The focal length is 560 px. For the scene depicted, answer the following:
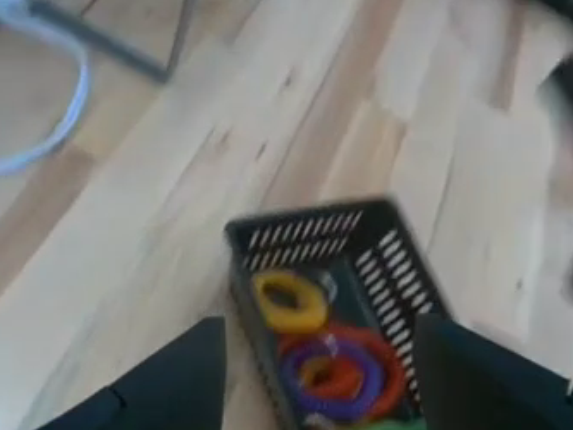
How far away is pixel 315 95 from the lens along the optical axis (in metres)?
0.446

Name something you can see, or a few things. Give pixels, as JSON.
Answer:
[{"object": "basket", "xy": [317, 429]}]

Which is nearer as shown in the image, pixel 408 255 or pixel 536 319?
pixel 408 255

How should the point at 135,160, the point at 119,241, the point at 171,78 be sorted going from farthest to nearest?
the point at 171,78
the point at 135,160
the point at 119,241

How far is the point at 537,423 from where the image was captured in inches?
2.58

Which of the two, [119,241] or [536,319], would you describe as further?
[536,319]

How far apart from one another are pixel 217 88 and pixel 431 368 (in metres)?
0.347

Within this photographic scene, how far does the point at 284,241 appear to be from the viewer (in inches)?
12.58

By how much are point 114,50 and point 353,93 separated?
0.620 ft

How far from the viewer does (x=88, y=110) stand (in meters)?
0.364

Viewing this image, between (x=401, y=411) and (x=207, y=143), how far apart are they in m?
0.213

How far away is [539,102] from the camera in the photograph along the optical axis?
550 millimetres

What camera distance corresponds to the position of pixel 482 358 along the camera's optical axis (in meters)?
0.083

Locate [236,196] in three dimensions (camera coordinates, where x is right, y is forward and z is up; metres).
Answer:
(-0.033, 0.368, 0.011)

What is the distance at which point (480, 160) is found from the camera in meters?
0.476

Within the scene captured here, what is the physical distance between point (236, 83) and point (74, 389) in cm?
24.8

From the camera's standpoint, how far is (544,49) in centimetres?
60.6

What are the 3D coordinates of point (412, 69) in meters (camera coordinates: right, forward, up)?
(0.112, 0.506, 0.129)
